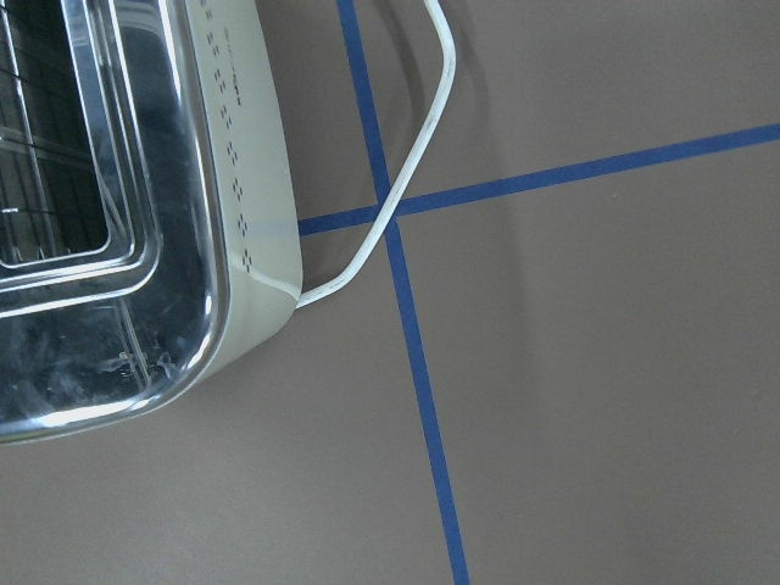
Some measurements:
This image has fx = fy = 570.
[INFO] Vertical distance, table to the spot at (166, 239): 7 in
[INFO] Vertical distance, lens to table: 14 in
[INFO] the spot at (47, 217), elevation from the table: 6 in
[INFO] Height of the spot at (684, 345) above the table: 0 in
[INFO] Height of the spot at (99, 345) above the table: 7 in
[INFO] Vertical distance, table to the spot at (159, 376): 7 in
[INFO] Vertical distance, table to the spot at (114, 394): 7 in
